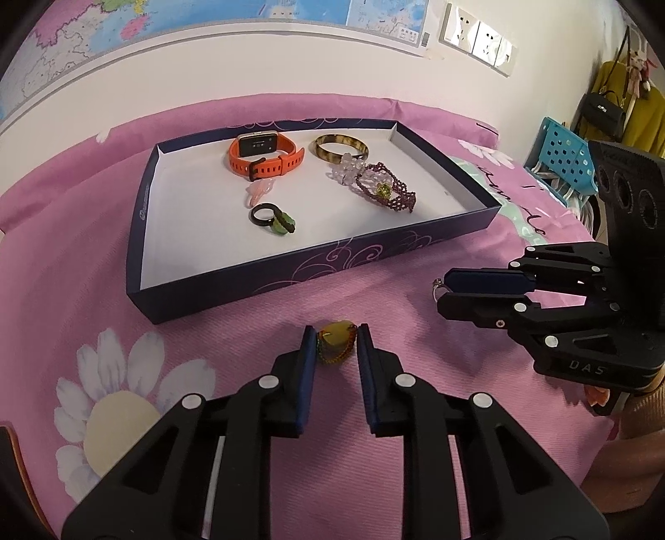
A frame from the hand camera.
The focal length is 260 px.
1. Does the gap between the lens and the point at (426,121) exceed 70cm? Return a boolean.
false
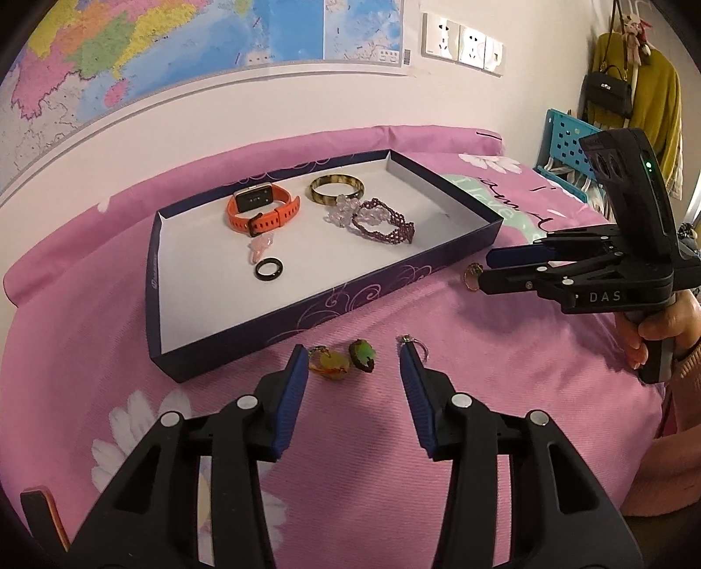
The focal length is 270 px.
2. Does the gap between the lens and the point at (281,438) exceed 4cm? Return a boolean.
true
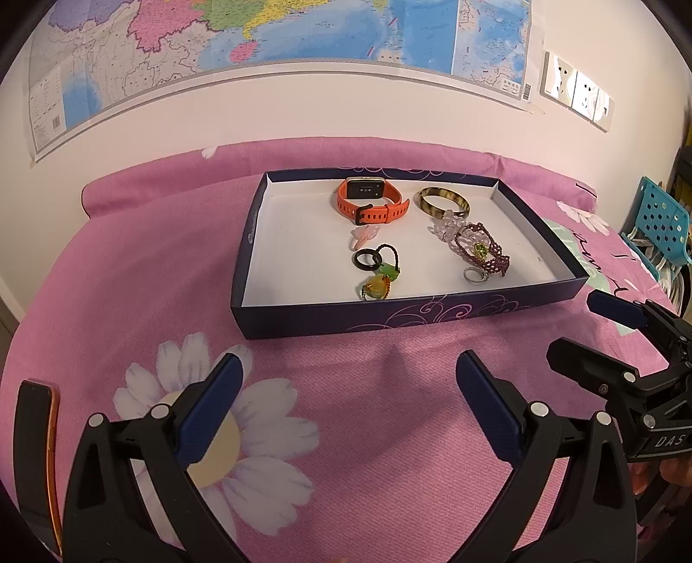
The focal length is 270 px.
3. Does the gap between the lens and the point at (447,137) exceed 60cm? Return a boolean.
false
